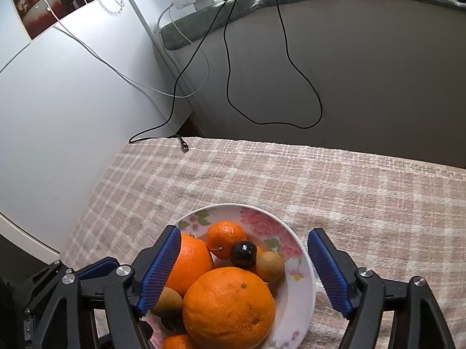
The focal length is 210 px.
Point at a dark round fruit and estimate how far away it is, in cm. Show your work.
Location: (244, 252)
Edges: (230, 253), (256, 256)
Span in pixels = √((256 − 230)² + (256 − 253)²) = 26 px
True span ≈ 2.1 cm
Distance from the camera = focal length × true span / span in pixels = 210 × 2.1 / 26 = 17.0 cm
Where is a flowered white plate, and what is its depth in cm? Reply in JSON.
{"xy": [294, 294], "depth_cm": 14.4}
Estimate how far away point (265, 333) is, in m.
0.118
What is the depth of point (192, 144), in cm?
35.6
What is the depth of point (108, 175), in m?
0.409
